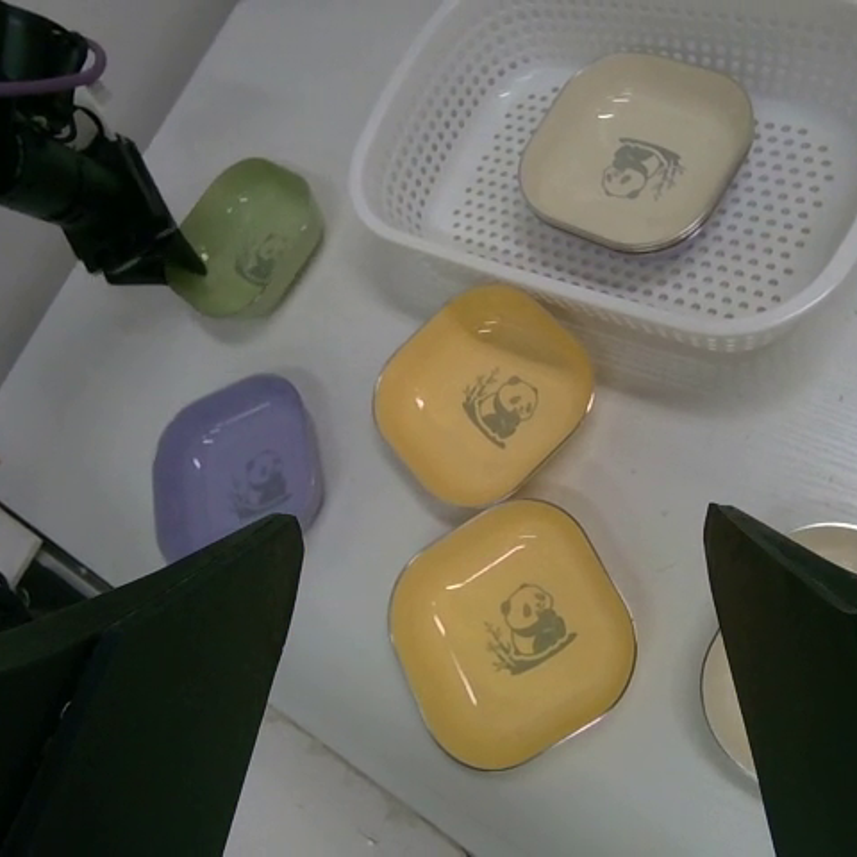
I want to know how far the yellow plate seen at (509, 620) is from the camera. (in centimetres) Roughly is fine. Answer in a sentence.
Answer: The range from the camera to the yellow plate seen at (509, 620) is 46cm.
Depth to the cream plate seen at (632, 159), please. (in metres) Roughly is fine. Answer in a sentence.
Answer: In this image, the depth of the cream plate seen at (632, 159) is roughly 0.51m.
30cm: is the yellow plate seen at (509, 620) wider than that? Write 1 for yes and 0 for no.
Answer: 0
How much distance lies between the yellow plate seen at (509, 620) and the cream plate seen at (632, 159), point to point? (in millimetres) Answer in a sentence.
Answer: As the crow flies, the yellow plate seen at (509, 620) to the cream plate seen at (632, 159) is 336mm.
